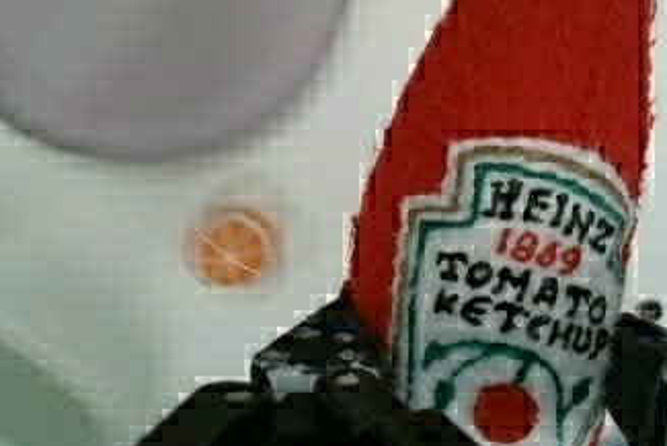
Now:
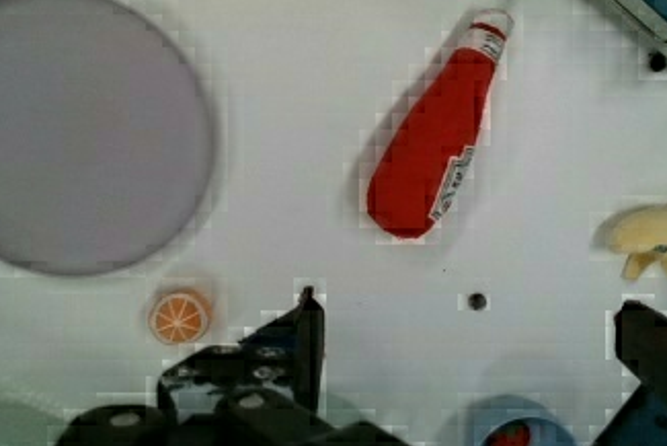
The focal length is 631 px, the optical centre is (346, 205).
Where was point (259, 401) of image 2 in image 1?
on the gripper
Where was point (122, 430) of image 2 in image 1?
on the gripper
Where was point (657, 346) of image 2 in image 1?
on the gripper
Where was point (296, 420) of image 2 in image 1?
on the gripper
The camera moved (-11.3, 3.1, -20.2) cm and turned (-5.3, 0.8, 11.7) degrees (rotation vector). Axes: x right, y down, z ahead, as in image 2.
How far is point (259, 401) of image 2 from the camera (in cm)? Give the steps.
Same point in image 1: it moves with the camera, so can't triangulate
Depth by eye: about 10.1 cm
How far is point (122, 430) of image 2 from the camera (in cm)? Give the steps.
Same point in image 1: it moves with the camera, so can't triangulate
Depth by eye: about 9.3 cm
